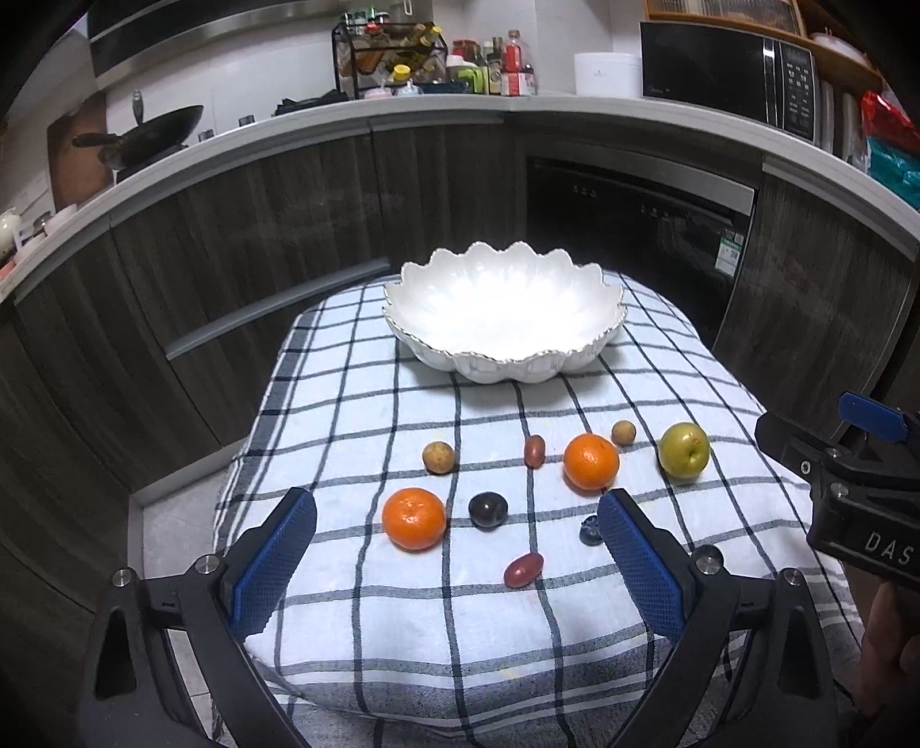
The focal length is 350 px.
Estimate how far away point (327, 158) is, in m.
0.58
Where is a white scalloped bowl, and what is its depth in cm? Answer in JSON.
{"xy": [405, 335], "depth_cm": 33.3}
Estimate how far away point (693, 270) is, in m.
0.55
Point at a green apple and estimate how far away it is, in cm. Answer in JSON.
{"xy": [685, 450], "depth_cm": 23.9}
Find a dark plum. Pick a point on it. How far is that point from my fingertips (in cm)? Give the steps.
Where the fingertips would meet: at (455, 483), depth ≈ 13.1 cm
Dark plum: at (487, 511), depth ≈ 23.8 cm
Forward = object depth - fingertip depth = 23.8 - 13.1 = 10.7 cm
Right of the fingertips ≈ 2.3 cm
Down from the fingertips ≈ 4.9 cm
Total distance = sqrt(forward^2 + right^2 + down^2) = sqrt(10.7^2 + 2.3^2 + 4.9^2) = 12.0 cm
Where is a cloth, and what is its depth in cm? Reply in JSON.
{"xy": [460, 622], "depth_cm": 19.3}
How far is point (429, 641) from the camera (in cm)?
18.4
